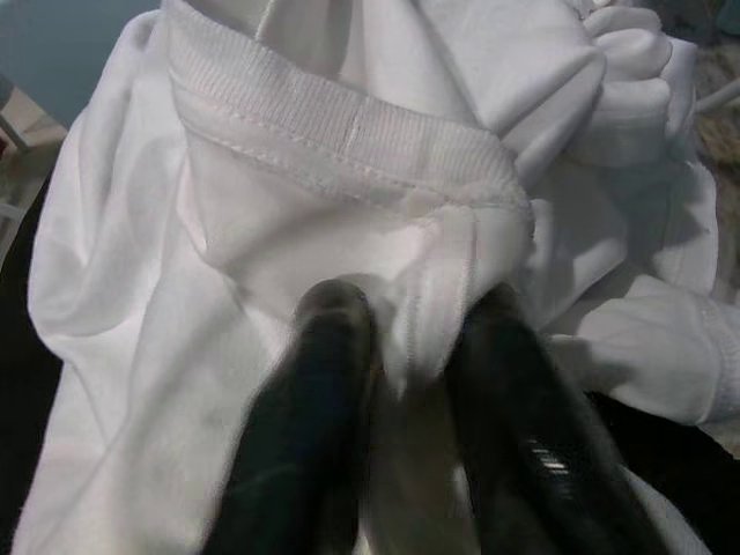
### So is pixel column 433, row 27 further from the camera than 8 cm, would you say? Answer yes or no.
Yes

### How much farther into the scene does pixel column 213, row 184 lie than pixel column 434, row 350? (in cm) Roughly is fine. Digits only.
2

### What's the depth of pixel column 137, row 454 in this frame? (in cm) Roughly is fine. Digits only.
9

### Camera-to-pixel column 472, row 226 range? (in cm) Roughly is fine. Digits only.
8

